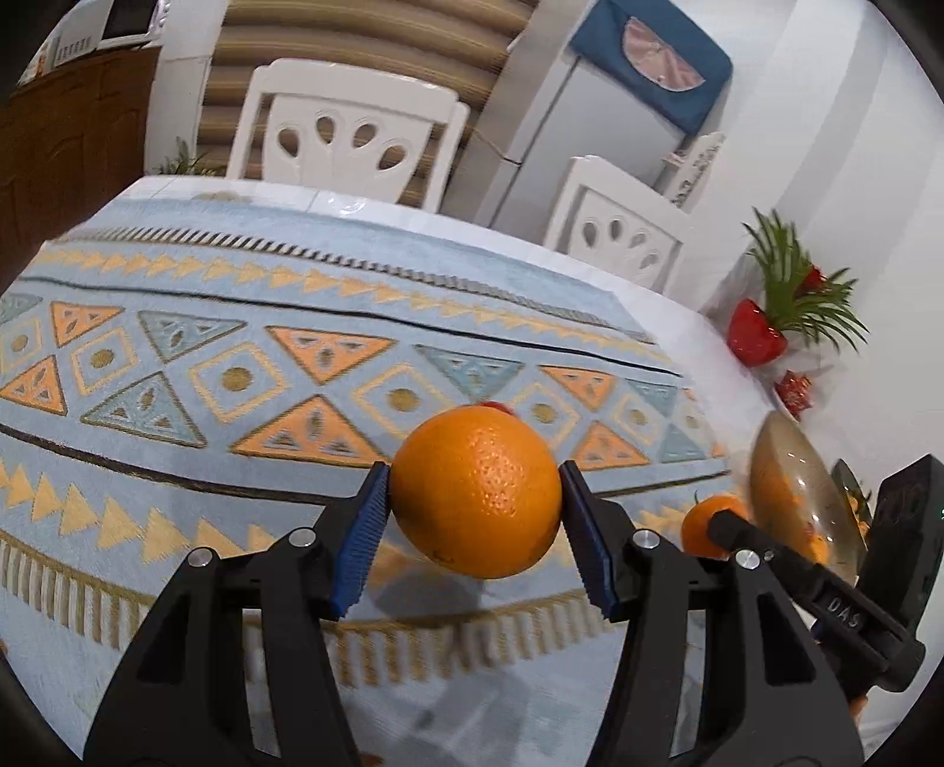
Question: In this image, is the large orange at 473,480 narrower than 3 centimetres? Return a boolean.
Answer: false

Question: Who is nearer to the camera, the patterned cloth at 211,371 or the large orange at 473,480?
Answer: the large orange

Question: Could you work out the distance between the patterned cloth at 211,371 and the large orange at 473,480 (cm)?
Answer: 16.8 centimetres

